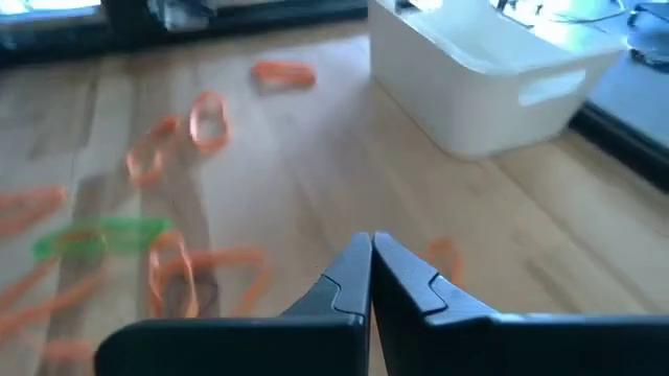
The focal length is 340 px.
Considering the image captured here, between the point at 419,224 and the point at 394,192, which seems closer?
the point at 419,224

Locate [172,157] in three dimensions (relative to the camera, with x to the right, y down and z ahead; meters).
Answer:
(-0.138, -0.026, 0.275)

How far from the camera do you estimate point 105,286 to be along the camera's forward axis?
0.195 m

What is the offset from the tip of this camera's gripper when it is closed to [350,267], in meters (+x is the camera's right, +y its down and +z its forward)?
(-0.008, -0.001, -0.032)

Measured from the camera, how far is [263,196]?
24.6cm

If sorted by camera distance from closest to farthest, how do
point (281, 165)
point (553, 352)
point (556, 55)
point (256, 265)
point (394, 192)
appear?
point (553, 352) < point (256, 265) < point (394, 192) < point (281, 165) < point (556, 55)

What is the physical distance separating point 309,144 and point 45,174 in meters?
0.207

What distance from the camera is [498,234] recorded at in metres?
0.224

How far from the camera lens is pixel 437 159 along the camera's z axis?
27.5 cm

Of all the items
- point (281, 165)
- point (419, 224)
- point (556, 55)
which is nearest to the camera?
point (419, 224)

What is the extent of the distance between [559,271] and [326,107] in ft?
0.761

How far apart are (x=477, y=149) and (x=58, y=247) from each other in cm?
30.0

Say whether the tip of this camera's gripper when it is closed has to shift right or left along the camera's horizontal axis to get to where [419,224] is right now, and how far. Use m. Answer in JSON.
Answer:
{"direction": "right", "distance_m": 0.042}

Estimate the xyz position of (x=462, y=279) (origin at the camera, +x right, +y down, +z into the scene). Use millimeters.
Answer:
(72, 54, 201)

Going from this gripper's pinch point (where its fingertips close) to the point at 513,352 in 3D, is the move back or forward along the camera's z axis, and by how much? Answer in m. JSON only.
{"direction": "back", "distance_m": 0.074}

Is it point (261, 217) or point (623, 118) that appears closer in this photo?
point (261, 217)

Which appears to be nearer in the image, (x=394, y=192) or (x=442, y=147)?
(x=394, y=192)

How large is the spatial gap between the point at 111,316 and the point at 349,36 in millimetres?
402

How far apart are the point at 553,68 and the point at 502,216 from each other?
104mm

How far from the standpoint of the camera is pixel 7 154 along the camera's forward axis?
27.7 centimetres

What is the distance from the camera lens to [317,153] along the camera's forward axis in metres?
0.280

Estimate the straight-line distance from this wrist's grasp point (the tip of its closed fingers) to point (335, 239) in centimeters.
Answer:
11.3

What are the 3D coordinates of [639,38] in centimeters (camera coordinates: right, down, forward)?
(216.5, -109.9, 244.4)

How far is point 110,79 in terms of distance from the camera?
1.192ft

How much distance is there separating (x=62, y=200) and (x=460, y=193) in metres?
0.289

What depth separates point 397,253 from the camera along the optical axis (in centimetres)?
8.6

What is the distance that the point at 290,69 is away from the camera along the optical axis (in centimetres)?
37.6
